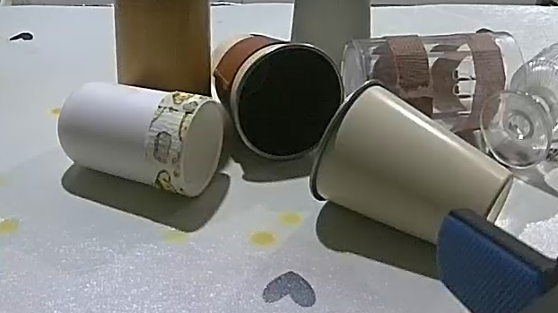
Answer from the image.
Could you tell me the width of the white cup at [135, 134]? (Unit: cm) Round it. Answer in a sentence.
Measured across, the white cup at [135, 134] comes to 6cm.
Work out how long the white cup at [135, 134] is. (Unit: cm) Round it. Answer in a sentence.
The overall length of the white cup at [135, 134] works out to 11cm.
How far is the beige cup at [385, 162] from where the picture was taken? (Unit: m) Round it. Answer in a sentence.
Relative to the camera, the beige cup at [385, 162] sits at a depth of 0.35m.
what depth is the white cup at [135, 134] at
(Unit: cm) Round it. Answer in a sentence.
The white cup at [135, 134] is at a depth of 40cm.
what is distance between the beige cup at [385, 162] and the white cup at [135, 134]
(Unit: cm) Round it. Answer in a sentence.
The distance separating the beige cup at [385, 162] and the white cup at [135, 134] is roughly 15cm.
